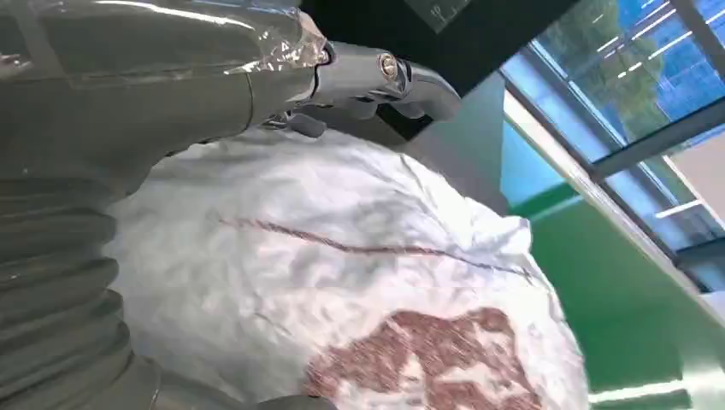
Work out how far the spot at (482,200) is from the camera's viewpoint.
Approximately 11.6 in
